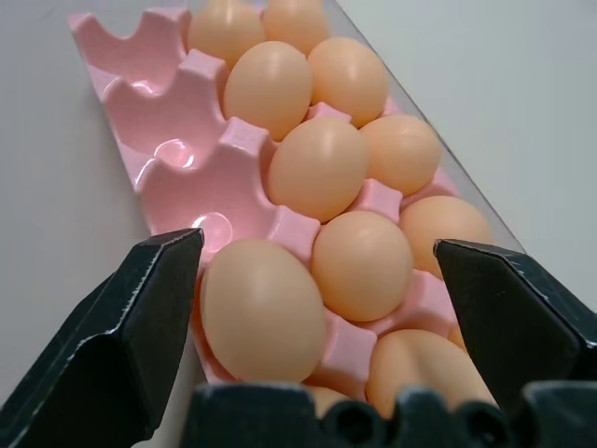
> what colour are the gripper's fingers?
black
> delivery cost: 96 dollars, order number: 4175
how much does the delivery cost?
the delivery costs 96 dollars.
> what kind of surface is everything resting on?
it's a plain, pale grey or whitish flat surface.
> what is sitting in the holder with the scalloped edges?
a bunch of eggs
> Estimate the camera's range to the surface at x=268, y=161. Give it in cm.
15.3 cm.
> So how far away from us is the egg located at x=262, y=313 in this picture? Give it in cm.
10.6 cm.
